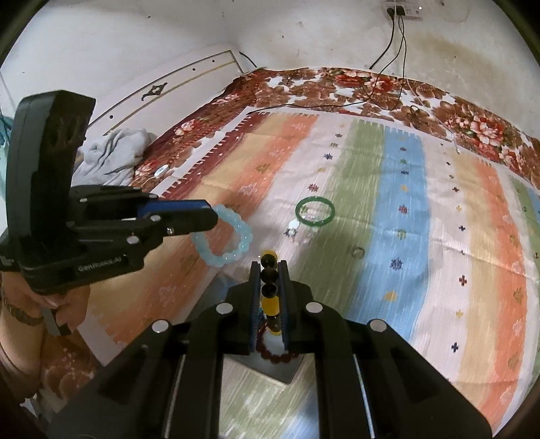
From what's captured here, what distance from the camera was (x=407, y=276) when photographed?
26.3cm

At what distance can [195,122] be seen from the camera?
0.750 metres

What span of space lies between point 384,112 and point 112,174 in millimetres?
954

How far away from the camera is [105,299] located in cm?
31.4

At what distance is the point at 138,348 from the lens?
0.052 meters

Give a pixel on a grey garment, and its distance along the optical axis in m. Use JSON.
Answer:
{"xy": [114, 148], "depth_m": 0.535}

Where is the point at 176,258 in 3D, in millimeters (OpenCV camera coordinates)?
(-174, 73, 352)

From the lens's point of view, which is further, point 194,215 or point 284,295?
point 194,215

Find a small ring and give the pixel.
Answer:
(357, 252)

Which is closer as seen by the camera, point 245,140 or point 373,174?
point 373,174

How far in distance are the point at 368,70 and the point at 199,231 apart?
1.066m

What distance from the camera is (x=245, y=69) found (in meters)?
1.030

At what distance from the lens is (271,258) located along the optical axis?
4.83 inches

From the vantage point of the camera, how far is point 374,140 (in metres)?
0.493

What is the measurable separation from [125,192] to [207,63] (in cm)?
111.5

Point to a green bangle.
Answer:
(315, 211)

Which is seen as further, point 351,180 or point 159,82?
point 159,82

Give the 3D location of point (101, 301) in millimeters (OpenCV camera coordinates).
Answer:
(-366, 179, 311)

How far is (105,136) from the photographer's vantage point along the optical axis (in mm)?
514

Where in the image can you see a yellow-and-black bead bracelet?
(270, 297)

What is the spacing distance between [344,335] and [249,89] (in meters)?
1.059
